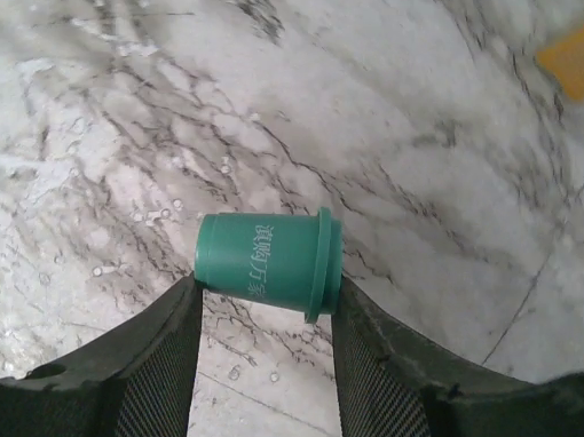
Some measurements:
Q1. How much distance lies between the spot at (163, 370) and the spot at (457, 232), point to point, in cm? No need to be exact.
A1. 22 centimeters

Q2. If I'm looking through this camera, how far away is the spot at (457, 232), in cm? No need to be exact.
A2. 27 centimeters

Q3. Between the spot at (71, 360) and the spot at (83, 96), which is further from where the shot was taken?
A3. The spot at (83, 96)

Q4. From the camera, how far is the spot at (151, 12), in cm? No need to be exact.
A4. 25 centimeters

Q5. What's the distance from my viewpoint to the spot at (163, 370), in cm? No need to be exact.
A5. 9 centimeters

